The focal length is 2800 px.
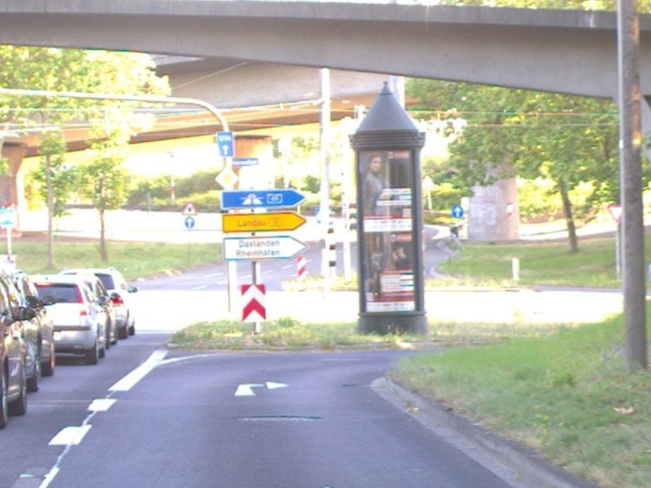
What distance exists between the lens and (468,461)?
2126 cm

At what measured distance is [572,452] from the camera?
1950cm

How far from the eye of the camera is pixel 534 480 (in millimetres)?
19542

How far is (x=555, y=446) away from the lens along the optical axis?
67.5 feet

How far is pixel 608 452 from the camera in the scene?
18823 millimetres

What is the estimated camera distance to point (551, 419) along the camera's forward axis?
22.6m

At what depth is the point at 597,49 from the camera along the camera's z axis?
5032cm

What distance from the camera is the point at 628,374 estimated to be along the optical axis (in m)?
29.2

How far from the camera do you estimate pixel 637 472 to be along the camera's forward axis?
1736 cm
